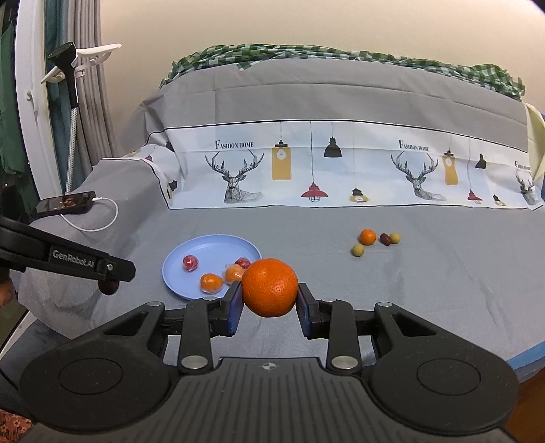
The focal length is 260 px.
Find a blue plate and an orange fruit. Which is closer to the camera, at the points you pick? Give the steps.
Blue plate: pixel (214, 251), depth ≈ 53.8 cm
Orange fruit: pixel (269, 282), depth ≈ 12.4 cm
Depths: 12.4 < 53.8
Closer: orange fruit
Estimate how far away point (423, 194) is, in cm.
72.0
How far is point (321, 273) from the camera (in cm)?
47.4
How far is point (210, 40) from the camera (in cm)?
78.0
